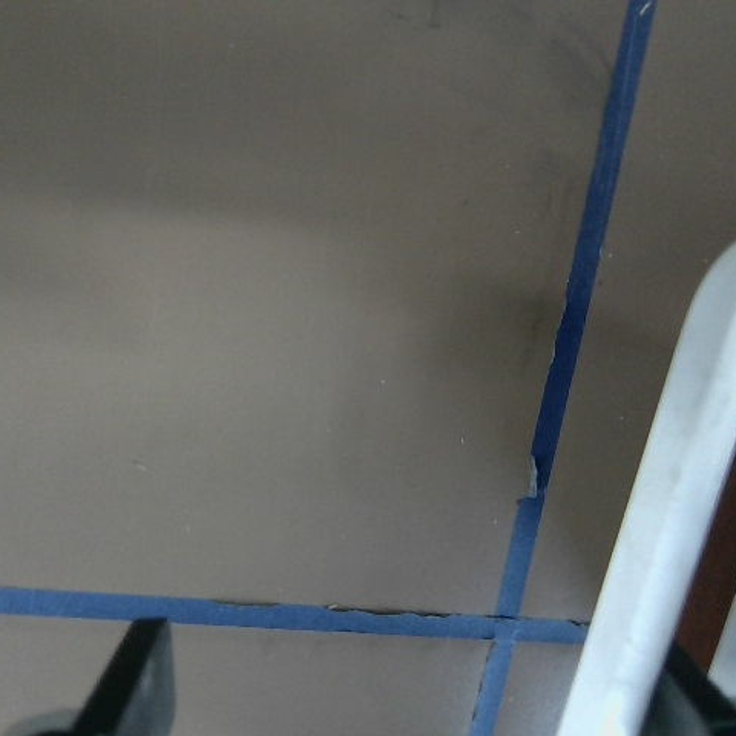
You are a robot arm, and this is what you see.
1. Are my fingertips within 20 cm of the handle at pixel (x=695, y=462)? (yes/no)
yes
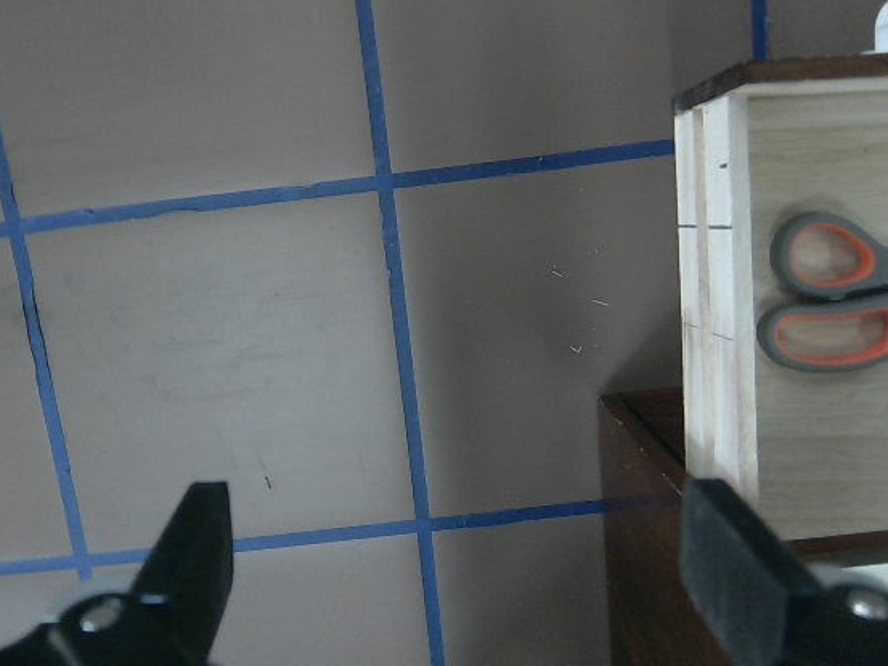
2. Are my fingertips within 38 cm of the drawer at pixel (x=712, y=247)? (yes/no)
yes
